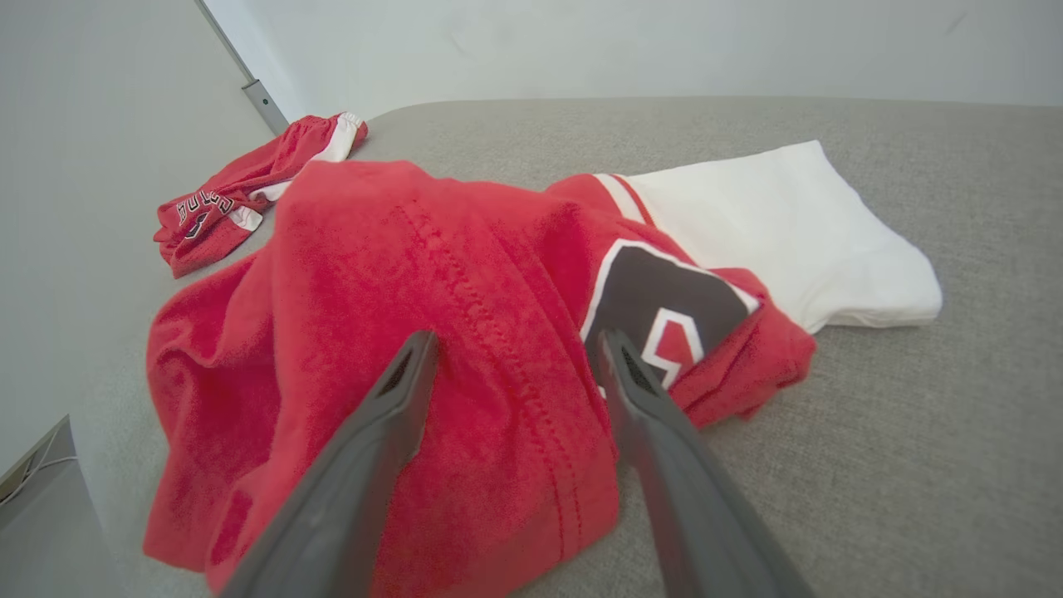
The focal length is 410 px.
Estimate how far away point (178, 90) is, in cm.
77.4
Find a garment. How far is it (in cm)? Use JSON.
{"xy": [212, 217], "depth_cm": 32.7}
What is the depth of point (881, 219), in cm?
16.2
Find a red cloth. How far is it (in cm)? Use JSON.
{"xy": [404, 252], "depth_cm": 10.8}
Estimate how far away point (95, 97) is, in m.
0.68
